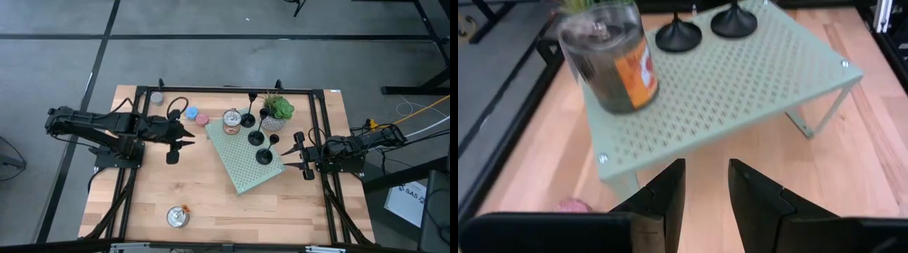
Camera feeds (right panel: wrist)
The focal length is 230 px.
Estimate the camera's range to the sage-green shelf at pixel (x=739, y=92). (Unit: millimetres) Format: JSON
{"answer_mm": 266}
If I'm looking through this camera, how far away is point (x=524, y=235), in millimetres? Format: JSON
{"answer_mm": 36}
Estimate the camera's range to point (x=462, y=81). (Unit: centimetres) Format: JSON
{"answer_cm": 187.3}
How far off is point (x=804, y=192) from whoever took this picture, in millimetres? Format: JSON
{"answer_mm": 328}
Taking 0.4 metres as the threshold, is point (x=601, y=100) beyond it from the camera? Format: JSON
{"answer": false}
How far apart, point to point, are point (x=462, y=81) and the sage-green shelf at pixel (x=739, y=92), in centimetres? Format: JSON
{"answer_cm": 252.4}
